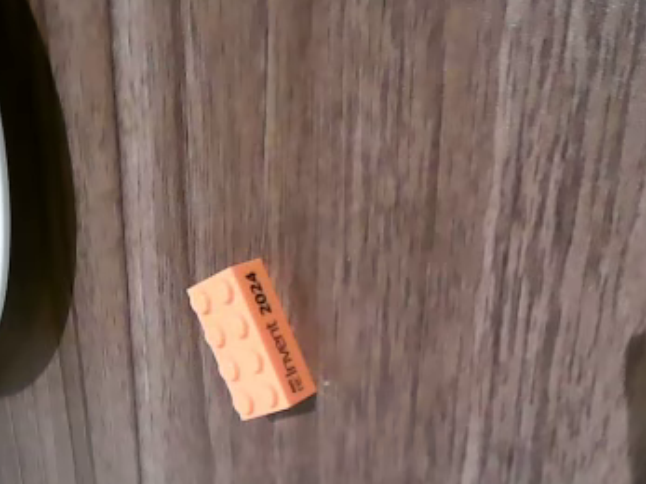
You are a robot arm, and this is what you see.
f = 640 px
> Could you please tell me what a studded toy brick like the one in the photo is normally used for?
It is normally used for snapping together with other bricks to build things.
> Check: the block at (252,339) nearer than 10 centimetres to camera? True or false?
false
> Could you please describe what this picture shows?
An orange studded toy brick with dark printed lettering lies on a brown wood-grain surface, with dark shapes at the left and right edges.
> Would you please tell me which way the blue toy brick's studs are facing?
The toy brick in view is actually orange rather than blue, and its studs face towards the left.
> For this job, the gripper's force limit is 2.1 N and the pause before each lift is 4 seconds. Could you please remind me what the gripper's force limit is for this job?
The gripper's force limit for this job is 2.1 N.
